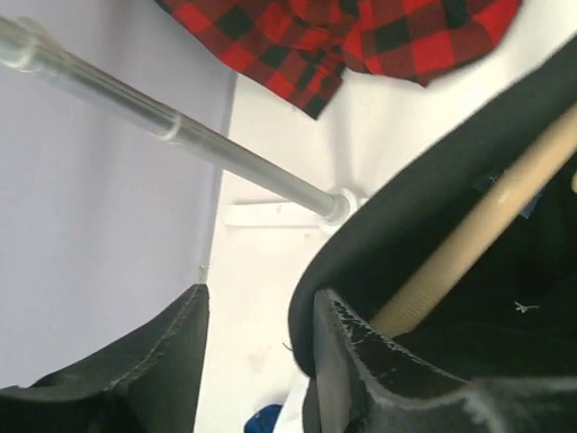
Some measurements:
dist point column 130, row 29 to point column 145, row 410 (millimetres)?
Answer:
612mm
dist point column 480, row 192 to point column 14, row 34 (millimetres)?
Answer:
245mm
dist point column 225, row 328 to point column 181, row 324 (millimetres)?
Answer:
507mm
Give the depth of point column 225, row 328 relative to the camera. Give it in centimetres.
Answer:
59.5cm
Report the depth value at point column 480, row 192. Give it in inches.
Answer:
5.4in
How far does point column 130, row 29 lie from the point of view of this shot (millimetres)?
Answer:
587mm
